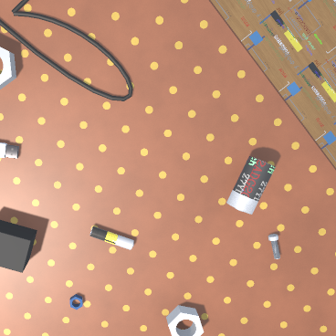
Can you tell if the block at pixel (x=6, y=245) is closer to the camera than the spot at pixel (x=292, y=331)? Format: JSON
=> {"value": true}
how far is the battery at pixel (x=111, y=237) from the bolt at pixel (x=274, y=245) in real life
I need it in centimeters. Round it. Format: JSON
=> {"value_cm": 16}
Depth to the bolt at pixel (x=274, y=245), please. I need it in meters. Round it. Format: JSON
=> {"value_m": 0.45}
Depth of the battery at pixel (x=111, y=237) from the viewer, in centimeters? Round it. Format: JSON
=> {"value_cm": 42}
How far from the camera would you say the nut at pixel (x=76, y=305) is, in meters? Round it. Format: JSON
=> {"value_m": 0.43}
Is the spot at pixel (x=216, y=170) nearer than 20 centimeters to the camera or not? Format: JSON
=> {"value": false}
